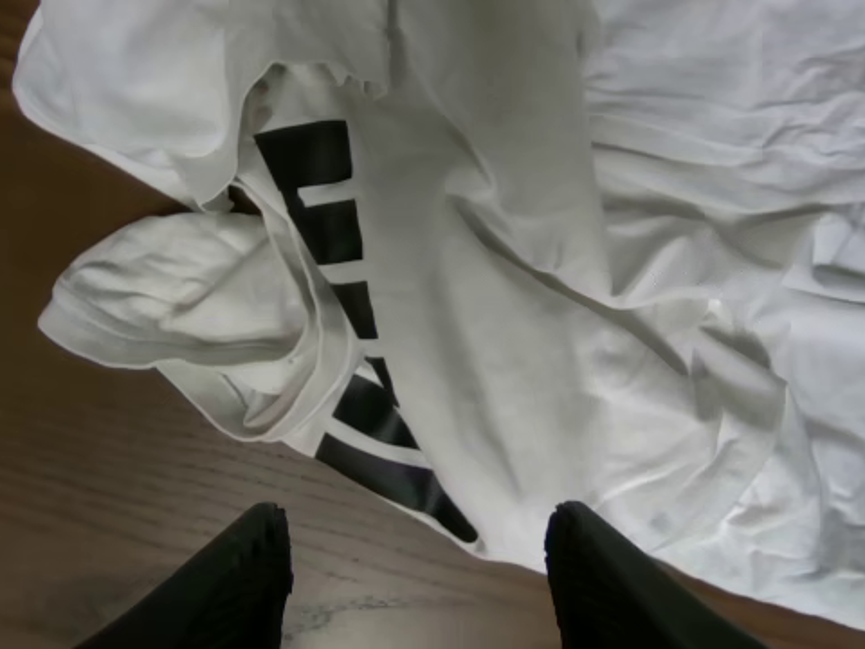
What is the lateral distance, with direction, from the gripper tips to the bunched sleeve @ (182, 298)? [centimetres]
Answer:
9.8 centimetres to the left, roughly.
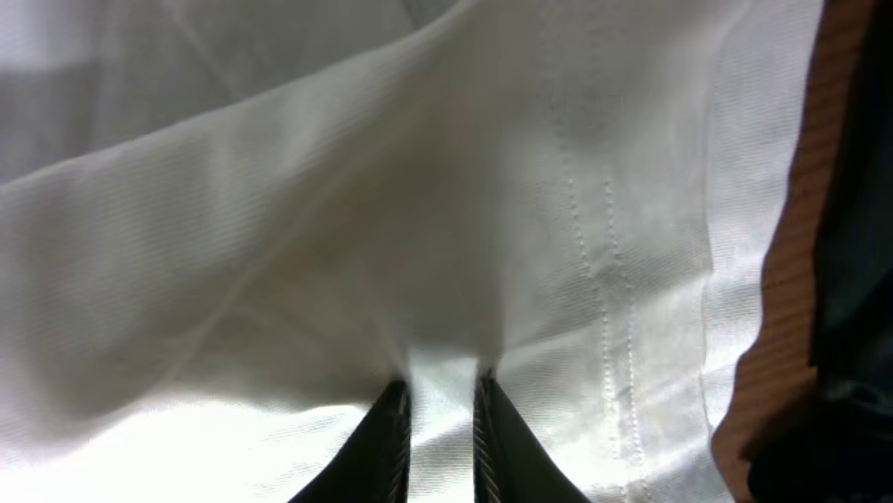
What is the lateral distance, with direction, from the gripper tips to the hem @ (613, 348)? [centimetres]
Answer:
3.6 centimetres to the right, roughly.
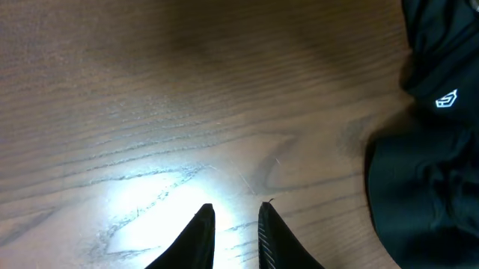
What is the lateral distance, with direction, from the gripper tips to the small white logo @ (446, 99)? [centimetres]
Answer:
18.5 centimetres to the right, roughly.
